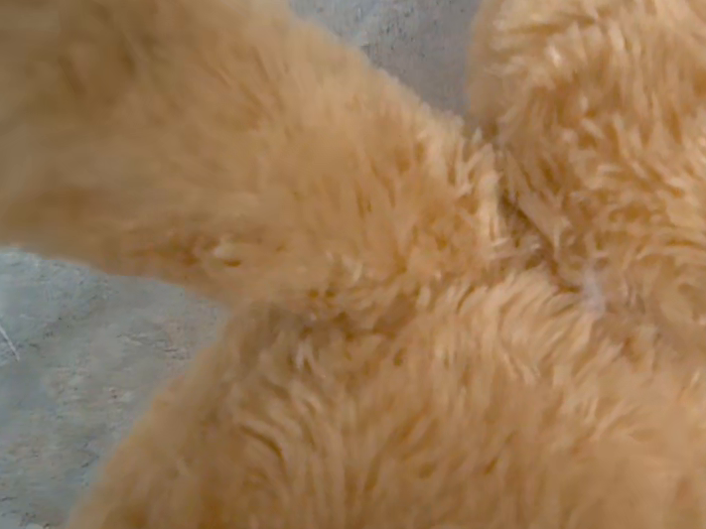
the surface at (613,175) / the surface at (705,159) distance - 1.4cm
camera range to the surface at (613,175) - 9.7cm
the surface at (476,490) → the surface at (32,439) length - 13.5cm
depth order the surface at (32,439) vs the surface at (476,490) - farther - the surface at (32,439)
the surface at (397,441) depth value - 9.4cm
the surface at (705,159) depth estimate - 9.3cm
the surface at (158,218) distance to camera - 9.2cm
